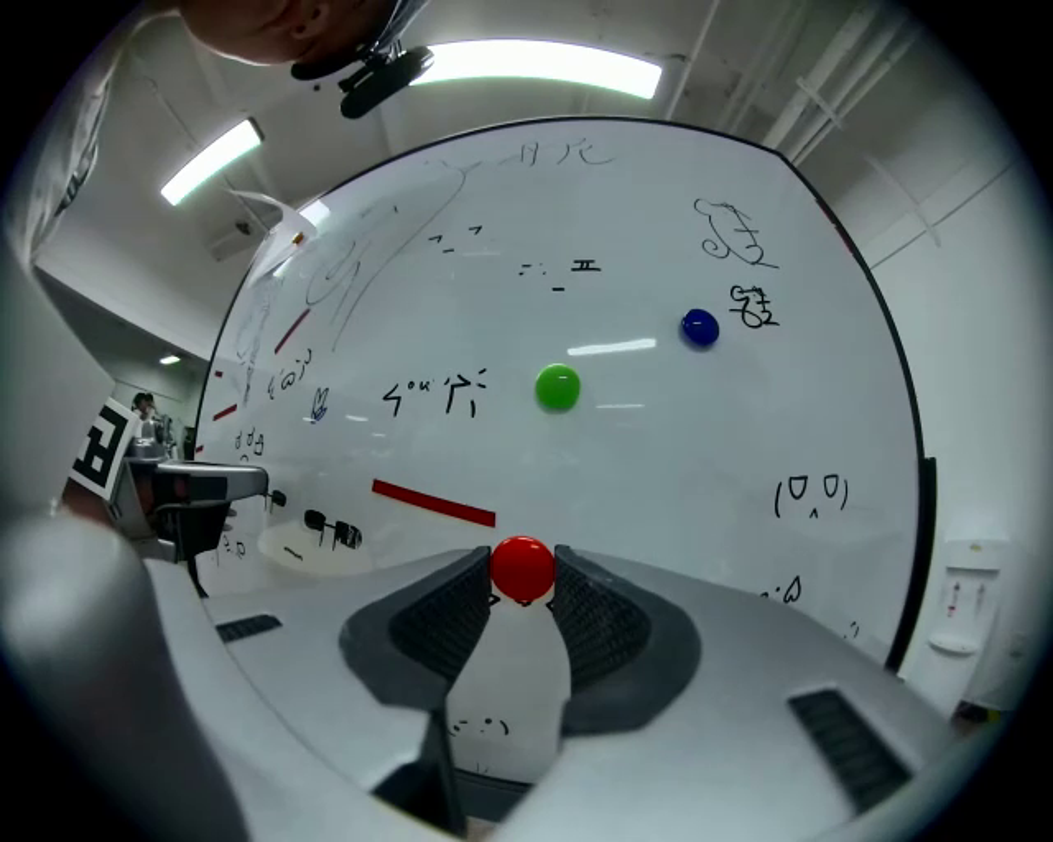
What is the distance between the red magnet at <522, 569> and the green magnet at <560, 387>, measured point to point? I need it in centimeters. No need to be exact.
Best guess: 11 cm.
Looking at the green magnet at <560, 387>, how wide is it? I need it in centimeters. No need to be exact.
It's about 3 cm across.
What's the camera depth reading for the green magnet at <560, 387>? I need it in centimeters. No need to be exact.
It's 16 cm away.
